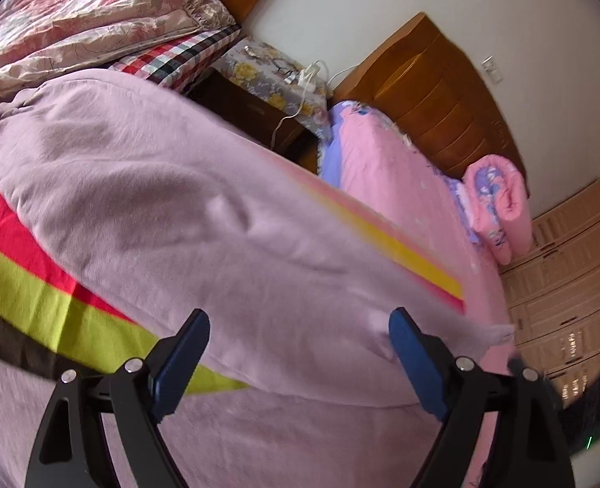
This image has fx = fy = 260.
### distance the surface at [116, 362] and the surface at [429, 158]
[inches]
Approx. 63.4 inches.

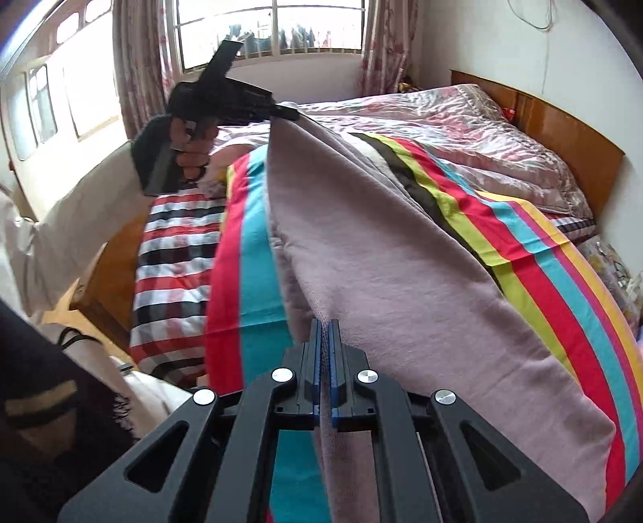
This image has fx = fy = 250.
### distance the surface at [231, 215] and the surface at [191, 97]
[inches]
Approx. 7.2 inches.

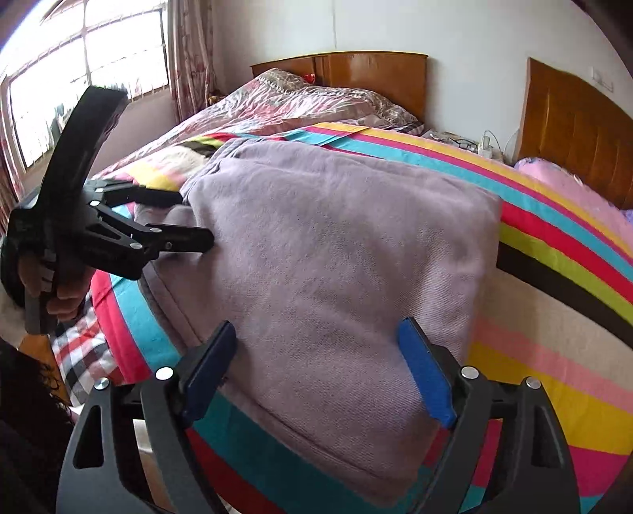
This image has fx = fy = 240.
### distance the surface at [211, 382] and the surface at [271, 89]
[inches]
Approx. 71.7 inches.

